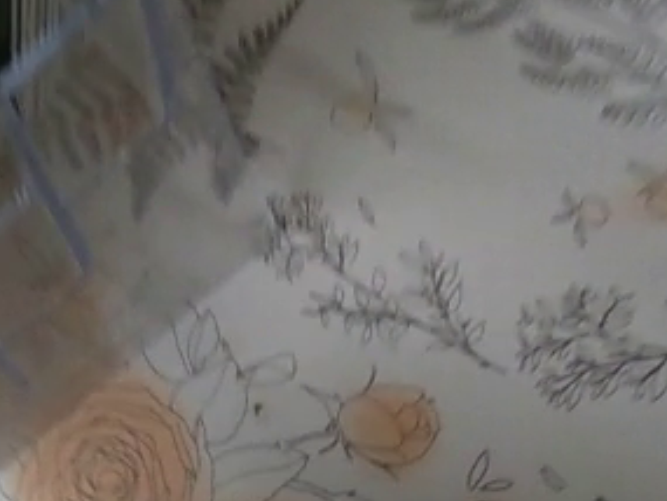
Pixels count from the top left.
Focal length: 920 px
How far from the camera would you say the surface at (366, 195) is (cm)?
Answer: Roughly 19 centimeters from the viewpoint.
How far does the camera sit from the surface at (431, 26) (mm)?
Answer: I'd say 202 millimeters.
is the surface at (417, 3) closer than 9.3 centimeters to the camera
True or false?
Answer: false
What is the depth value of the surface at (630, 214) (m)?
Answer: Its depth is about 0.19 meters.
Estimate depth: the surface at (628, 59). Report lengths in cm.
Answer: The surface at (628, 59) sits about 20 centimeters away.
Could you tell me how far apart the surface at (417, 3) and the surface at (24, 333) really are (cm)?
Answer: I get 11 centimeters.
